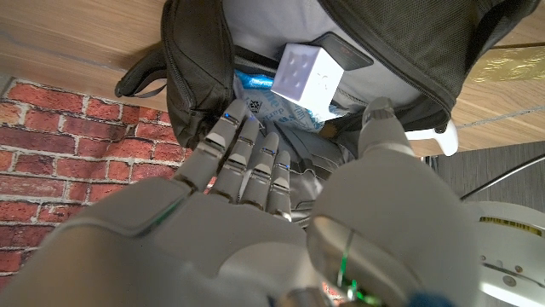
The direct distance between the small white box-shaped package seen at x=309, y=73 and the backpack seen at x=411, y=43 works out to 8.5 centimetres.
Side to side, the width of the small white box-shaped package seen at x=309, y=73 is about 7.0 centimetres.
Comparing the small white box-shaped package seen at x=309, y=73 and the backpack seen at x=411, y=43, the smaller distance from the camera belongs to the backpack.
